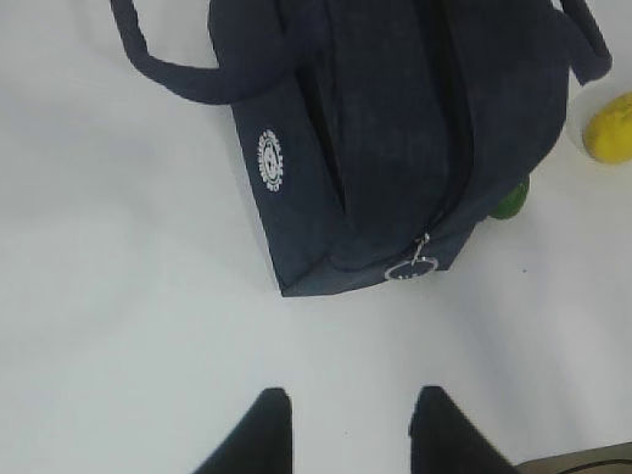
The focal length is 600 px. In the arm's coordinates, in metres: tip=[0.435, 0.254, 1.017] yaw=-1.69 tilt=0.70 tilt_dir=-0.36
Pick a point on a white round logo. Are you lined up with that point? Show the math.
White round logo: pixel (270, 152)
Where the gripper would land, going straight down: (260, 450)
Error right in the picture ≈ -0.008 m
Error up in the picture ≈ 0.172 m
Picture right, in the arm's axes = (cos(yaw), sin(yaw)) = (cos(-1.69), sin(-1.69)) = (-0.119, -0.993)
Picture up, in the arm's axes = (-sin(yaw), cos(yaw)) = (0.993, -0.119)
Move = error right * picture right + error up * picture up = -0.008 * (-0.119, -0.993) + 0.172 * (0.993, -0.119) = (0.172, -0.013) m
New position = tip + move = (0.435, 0.254) + (0.172, -0.013) = (0.607, 0.241) m
Distance to move = sqrt(0.172^2 + (-0.013)^2) = 0.172 m
Lined up (within 0.02 m)? 0.172 >= 0.02, so no
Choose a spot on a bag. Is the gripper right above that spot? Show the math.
Bag: pixel (392, 118)
Where the gripper would land, going straight down: (260, 450)
Error right in the picture ≈ 0.036 m
Error up in the picture ≈ 0.133 m
Picture right, in the arm's axes = (cos(yaw), sin(yaw)) = (cos(-1.69), sin(-1.69)) = (-0.119, -0.993)
Picture up, in the arm's axes = (-sin(yaw), cos(yaw)) = (0.993, -0.119)
Move = error right * picture right + error up * picture up = 0.036 * (-0.119, -0.993) + 0.133 * (0.993, -0.119) = (0.128, -0.052) m
New position = tip + move = (0.435, 0.254) + (0.128, -0.052) = (0.563, 0.202) m
Distance to move = sqrt(0.128^2 + (-0.052)^2) = 0.138 m
Lined up (within 0.02 m)? 0.138 >= 0.02, so no
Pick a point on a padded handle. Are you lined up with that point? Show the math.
Padded handle: pixel (197, 84)
Where the gripper would land, going straight down: (260, 450)
Error right in the picture ≈ -0.048 m
Error up in the picture ≈ 0.164 m
Picture right, in the arm's axes = (cos(yaw), sin(yaw)) = (cos(-1.69), sin(-1.69)) = (-0.119, -0.993)
Picture up, in the arm's axes = (-sin(yaw), cos(yaw)) = (0.993, -0.119)
Move = error right * picture right + error up * picture up = -0.048 * (-0.119, -0.993) + 0.164 * (0.993, -0.119) = (0.169, 0.028) m
New position = tip + move = (0.435, 0.254) + (0.169, 0.028) = (0.604, 0.282) m
Distance to move = sqrt(0.169^2 + 0.028^2) = 0.171 m
Lined up (within 0.02 m)? 0.171 >= 0.02, so no
